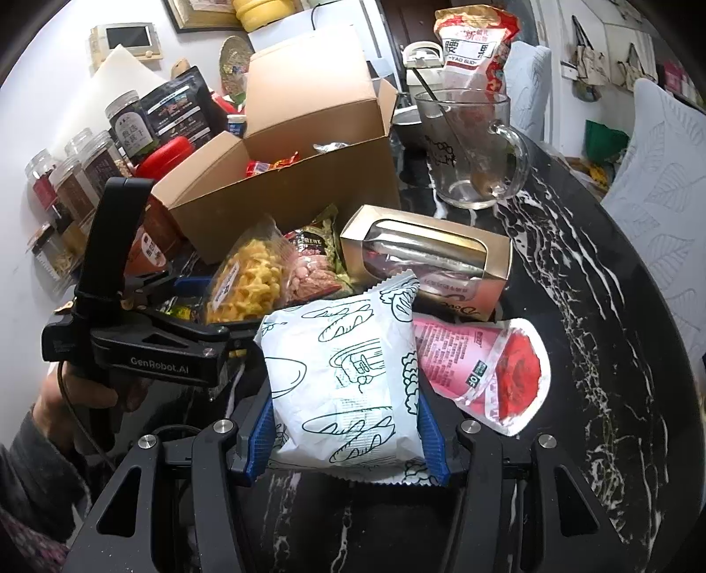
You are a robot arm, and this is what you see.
- open gripper how much for the white bread packet in mm?
- I'd estimate 57 millimeters.
- Measure how far the white bread packet at (349,388) and the pink pouch at (490,370) are from each other. Answer in mm.
- Close to 87 millimeters.
